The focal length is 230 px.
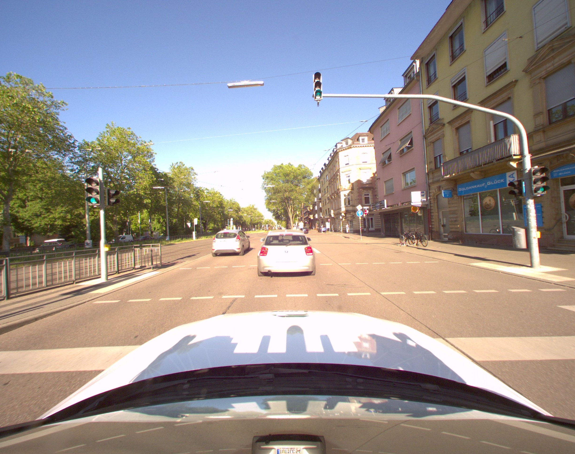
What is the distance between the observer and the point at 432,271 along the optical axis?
7.22 m

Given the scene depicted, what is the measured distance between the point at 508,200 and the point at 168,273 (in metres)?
16.3

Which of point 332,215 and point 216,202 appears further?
point 216,202

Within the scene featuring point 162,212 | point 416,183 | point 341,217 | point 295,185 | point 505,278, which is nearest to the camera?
point 505,278

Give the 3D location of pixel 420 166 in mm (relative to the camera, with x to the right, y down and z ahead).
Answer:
(10787, -4815, 18543)

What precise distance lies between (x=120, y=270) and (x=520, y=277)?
12.7 metres

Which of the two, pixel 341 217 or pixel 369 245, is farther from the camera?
pixel 341 217

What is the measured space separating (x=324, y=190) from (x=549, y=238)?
53.7m

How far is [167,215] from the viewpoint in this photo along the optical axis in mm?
48818

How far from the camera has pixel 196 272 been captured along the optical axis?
26.2 ft

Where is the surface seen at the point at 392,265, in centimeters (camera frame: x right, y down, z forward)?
(382, 140, 843)

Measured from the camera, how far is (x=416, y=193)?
1770 cm

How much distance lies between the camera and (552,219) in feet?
32.6

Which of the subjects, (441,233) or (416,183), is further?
(416,183)

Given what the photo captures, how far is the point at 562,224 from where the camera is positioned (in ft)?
32.5

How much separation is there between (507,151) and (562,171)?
208cm

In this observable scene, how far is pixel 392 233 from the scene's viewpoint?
79.7 ft

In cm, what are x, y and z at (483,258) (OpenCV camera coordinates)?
(764, 123, 904)

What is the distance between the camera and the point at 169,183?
45446 mm

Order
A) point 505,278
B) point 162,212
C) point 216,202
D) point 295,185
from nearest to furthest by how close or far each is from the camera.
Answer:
point 505,278 → point 162,212 → point 295,185 → point 216,202

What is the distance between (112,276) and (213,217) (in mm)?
73630

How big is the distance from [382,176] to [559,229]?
1696cm

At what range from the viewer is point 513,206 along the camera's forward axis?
43.9 ft
